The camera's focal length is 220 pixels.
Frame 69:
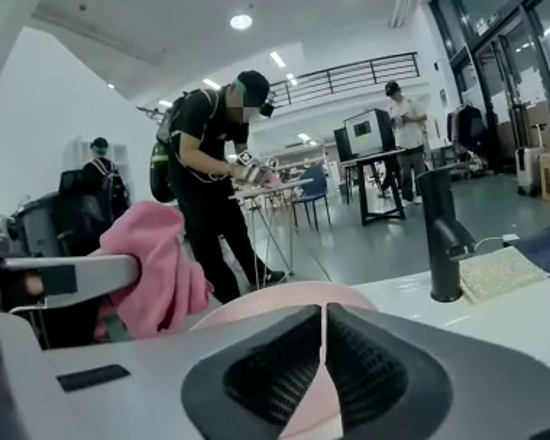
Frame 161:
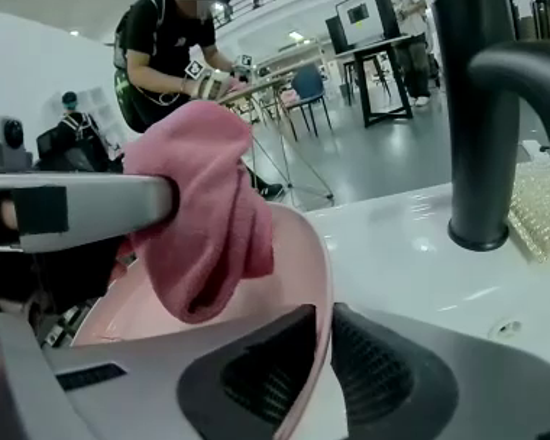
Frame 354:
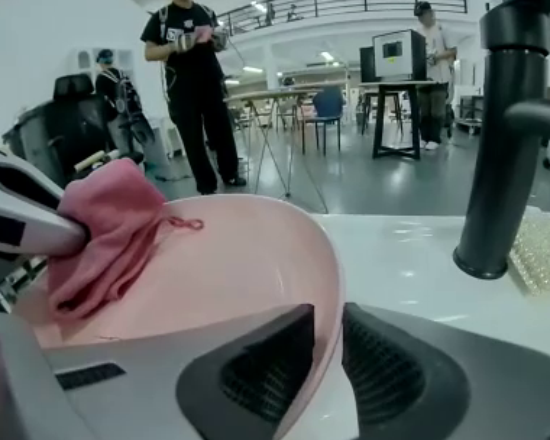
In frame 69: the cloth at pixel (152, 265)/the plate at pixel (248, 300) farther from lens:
plate
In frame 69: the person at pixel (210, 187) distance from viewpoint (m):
1.3
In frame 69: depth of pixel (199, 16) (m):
3.8
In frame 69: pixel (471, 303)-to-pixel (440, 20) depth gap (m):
2.6
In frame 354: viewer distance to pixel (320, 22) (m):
3.7
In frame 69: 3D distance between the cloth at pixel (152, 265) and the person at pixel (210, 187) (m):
1.1
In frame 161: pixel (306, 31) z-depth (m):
3.7
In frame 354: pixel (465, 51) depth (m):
2.8
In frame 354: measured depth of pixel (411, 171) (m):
1.6
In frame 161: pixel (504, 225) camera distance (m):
0.1
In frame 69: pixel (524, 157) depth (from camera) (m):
1.3
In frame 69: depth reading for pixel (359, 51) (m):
4.4
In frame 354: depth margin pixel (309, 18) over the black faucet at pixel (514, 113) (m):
3.6
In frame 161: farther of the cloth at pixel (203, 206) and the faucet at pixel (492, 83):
cloth
